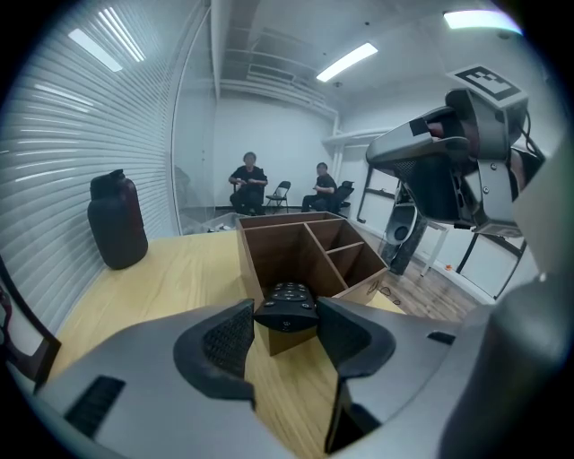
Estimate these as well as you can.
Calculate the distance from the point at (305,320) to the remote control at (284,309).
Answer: 2 centimeters.
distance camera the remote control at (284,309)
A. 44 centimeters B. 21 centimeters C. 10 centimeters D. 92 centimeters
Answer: C.
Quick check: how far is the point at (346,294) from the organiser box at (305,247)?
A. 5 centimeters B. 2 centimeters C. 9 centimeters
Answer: C.
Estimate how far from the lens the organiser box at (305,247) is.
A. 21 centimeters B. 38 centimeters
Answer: A.
